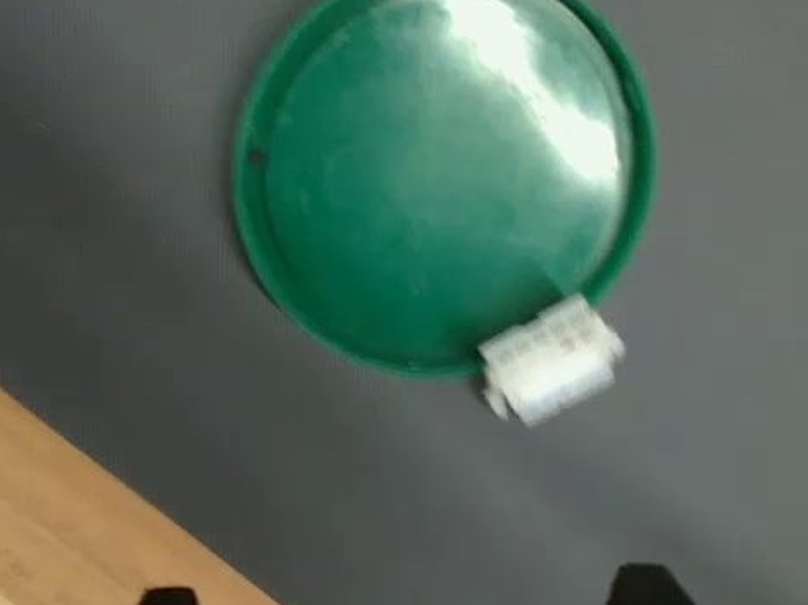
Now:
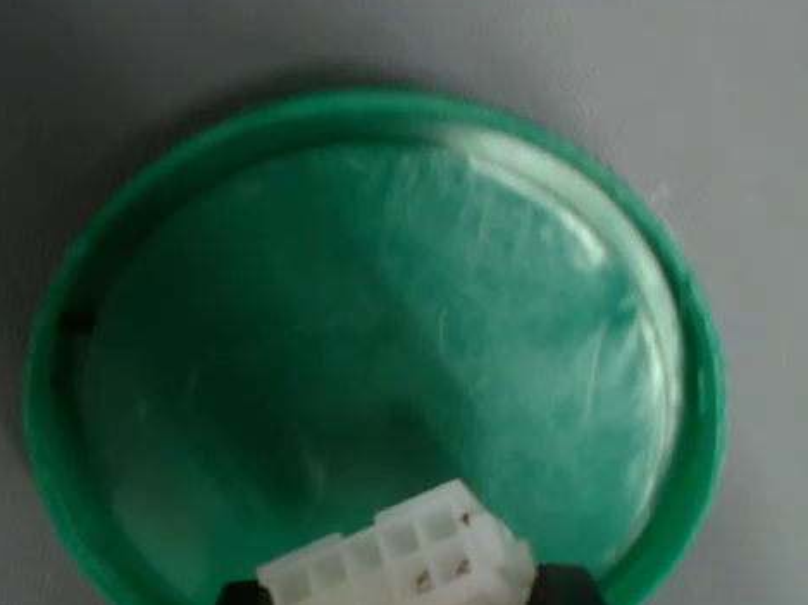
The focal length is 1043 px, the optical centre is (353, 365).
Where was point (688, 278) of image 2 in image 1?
[604, 25]
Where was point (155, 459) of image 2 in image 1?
[316, 229]
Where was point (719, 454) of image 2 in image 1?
[655, 133]
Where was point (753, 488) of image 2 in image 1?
[687, 159]
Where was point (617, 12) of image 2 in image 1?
out of view
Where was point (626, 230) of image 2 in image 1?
[559, 4]
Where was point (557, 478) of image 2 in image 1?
[562, 178]
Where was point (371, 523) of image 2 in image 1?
[456, 239]
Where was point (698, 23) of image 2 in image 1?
out of view
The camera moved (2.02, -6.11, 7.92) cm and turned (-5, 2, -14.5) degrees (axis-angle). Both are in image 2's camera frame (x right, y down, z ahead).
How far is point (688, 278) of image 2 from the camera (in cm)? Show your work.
Match in image 1: (604, 25)
Lens distortion: small
Without the rotation = (604, 25) rotated by (5, -2, 14.5) degrees = (663, -2)
Disparity in y = -2 − 278 = -280 px
Pixels from centre = -2 − 365 = -367 px
Depth = (focal length × move down − pixels from centre × move ahead) / disparity = (1043 × (-6.11) − (-367) × 7.92) / (-280) = (-6372.73 − (-2906.64)) / (-280) = -3466.09 / (-280) = 12.4 cm
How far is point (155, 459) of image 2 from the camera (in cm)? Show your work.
Match in image 1: (316, 229)
Lens distortion: small
Without the rotation = (316, 229) rotated by (5, -2, 14.5) degrees = (326, 126)
Disparity in y = 126 − 459 = -333 px
Pixels from centre = 126 − 365 = -239 px
Depth = (focal length × move down − pixels from centre × move ahead) / disparity = (1043 × (-6.11) − (-239) × 7.92) / (-333) = (-6372.73 − (-1892.88)) / (-333) = -4479.85 / (-333) = 13.5 cm
